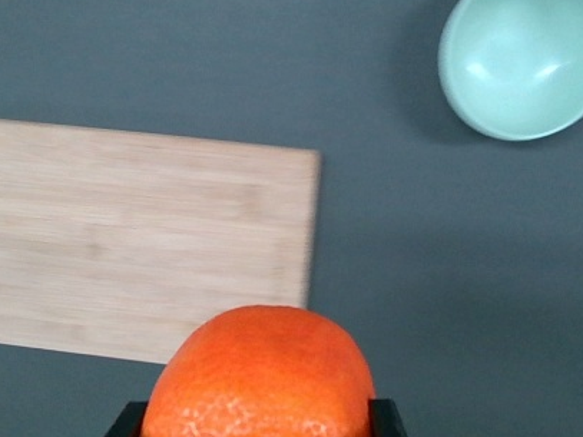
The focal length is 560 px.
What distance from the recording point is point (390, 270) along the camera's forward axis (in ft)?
1.795

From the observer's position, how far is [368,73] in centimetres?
50.1

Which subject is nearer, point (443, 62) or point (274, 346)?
point (274, 346)

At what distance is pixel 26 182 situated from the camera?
0.542 meters

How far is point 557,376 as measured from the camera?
563mm

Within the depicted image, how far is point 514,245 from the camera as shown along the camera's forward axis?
0.531 metres

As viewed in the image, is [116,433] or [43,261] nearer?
[116,433]

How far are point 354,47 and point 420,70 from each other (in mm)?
62

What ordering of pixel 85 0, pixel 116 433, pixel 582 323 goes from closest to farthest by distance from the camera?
pixel 116 433
pixel 85 0
pixel 582 323

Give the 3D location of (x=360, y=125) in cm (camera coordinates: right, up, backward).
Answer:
(6.3, 8.5, -51.3)

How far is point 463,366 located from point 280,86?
1.105 ft

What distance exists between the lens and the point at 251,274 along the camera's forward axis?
548 millimetres

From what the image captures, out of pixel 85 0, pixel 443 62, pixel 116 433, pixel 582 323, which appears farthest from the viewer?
pixel 582 323

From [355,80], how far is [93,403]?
1.465ft

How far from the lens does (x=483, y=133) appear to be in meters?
0.507

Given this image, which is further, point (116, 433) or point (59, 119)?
point (59, 119)

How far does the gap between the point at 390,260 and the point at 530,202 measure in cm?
14.2

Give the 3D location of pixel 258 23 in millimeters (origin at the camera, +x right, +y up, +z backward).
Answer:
(-29, 172, -496)

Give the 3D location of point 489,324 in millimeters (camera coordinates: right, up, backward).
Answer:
(200, -107, -554)

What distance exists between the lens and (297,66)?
0.504 m

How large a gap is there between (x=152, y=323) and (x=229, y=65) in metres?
0.270

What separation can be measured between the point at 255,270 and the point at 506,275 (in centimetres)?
24.6

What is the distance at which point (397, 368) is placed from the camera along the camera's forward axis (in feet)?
1.884
